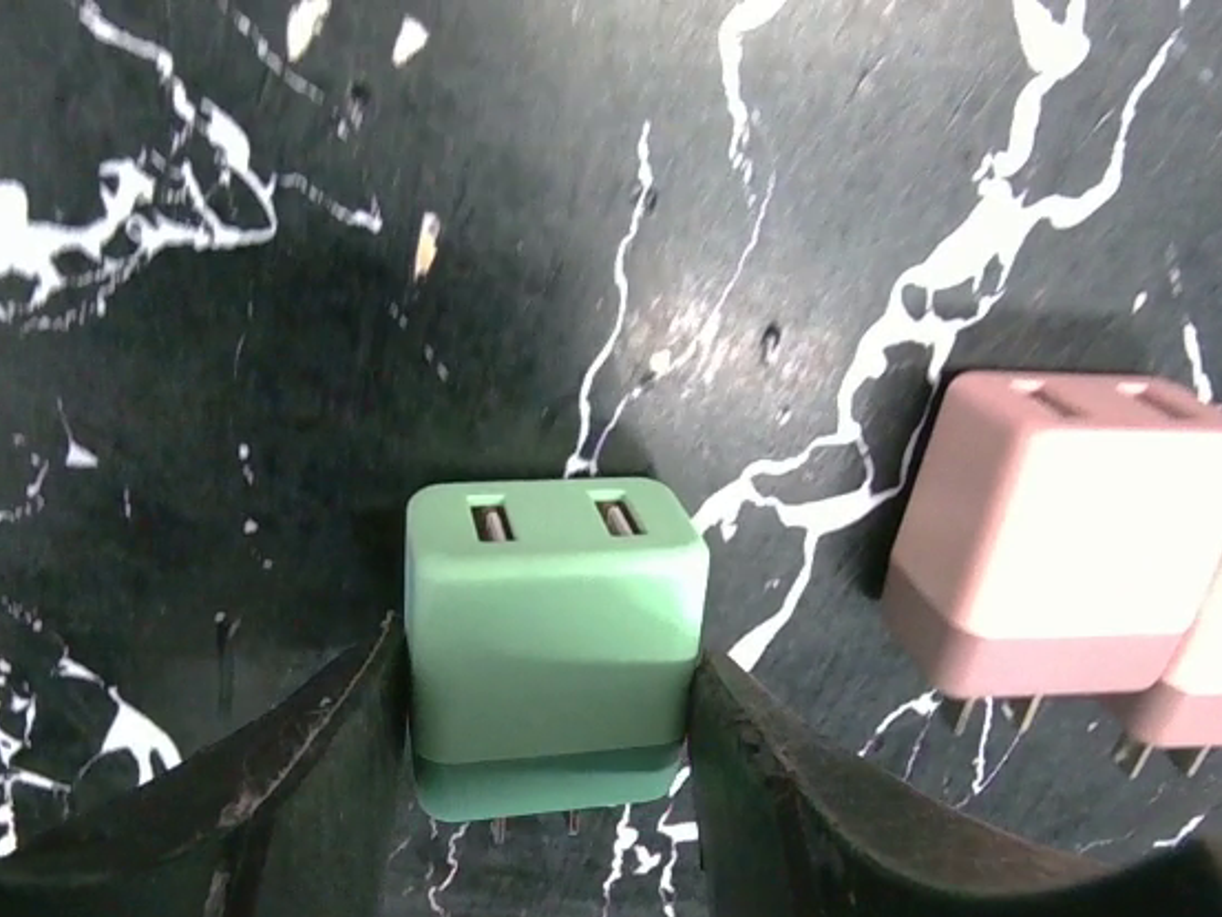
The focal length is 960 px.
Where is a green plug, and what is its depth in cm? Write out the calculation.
Pixel: (553, 564)
Opposite edges: (553, 480), (563, 809)
Size in pixels = sqrt((563 - 553)^2 + (809 - 480)^2) = 329 px
Actual size: about 4.8 cm
Distance = focal length * actual size / size in pixels = 960 * 4.8 / 329 = 14.0 cm
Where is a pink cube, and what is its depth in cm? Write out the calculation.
Pixel: (1088, 469)
Opposite edges: (912, 489), (1206, 587)
Size in pixels = sqrt((1206 - 912)^2 + (587 - 489)^2) = 310 px
Actual size: about 4.5 cm
Distance = focal length * actual size / size in pixels = 960 * 4.5 / 310 = 13.9 cm
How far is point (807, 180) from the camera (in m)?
0.127
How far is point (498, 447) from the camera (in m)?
0.142
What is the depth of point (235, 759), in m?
0.094
